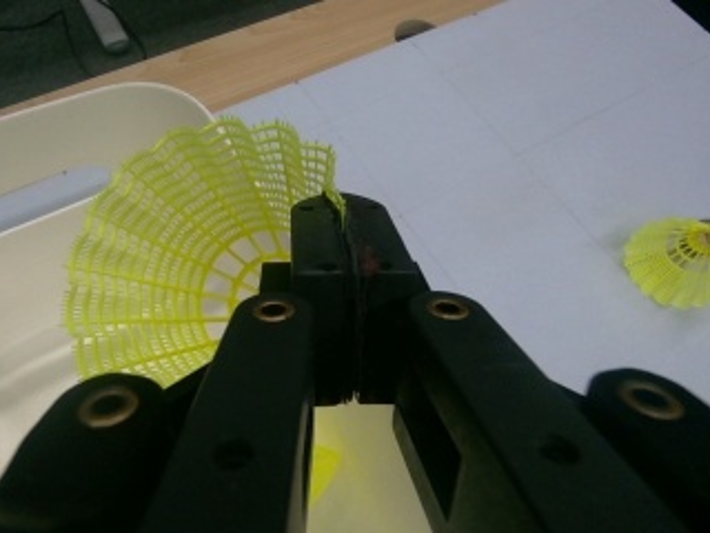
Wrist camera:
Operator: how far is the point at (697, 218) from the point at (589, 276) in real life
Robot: 11.7 centimetres
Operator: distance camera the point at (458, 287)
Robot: 34.8 centimetres
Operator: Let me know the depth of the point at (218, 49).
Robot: 43.3 centimetres
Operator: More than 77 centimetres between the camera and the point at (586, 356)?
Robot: no
